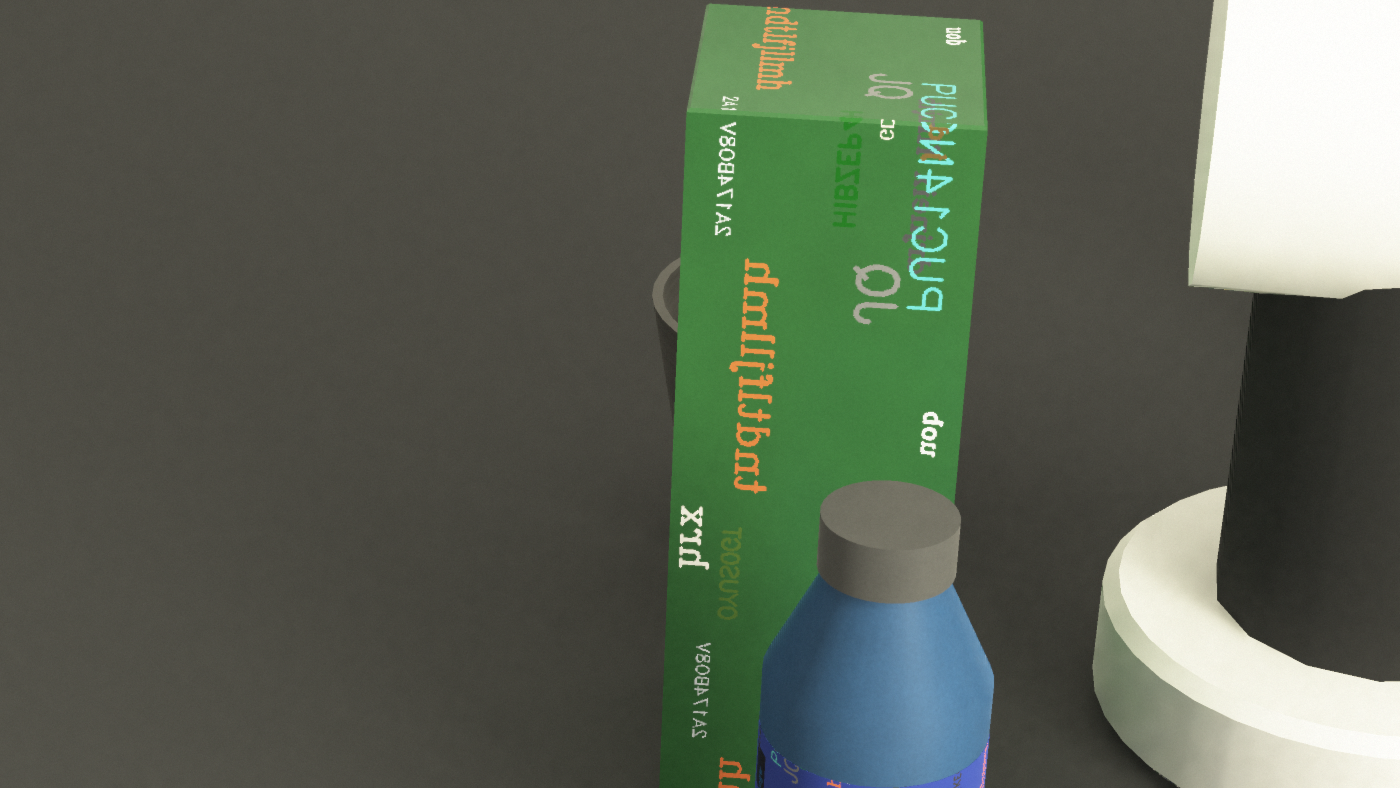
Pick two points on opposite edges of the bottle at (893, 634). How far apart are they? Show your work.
True size ≈ 4.3 cm
Edges: (777, 634), (975, 634)
Size in the image = 975 - 777 = 198 px
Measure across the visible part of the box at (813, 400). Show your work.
True size ≈ 6.7 cm
Edges: (675, 395), (962, 407)
Size in the image = √((962 - 675)² + (407 - 395)²) = 287 px
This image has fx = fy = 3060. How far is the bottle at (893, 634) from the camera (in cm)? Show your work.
Depth = focal length · true size / size in the image = 3060 · 4.3 / 198 = 66.5 cm
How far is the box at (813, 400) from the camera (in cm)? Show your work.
Depth = focal length · true size / size in the image = 3060 · 6.7 / 287 = 71.4 cm
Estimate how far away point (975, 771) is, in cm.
66.5
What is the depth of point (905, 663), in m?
0.646
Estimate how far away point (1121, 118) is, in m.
1.203
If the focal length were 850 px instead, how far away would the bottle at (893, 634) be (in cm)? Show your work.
Depth = focal length · true size / size in the image = 850 · 4.3 / 198 = 18.5 cm
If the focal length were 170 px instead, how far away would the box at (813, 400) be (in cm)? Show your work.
Depth = focal length · true size / size in the image = 170 · 6.7 / 287 = 4.0 cm
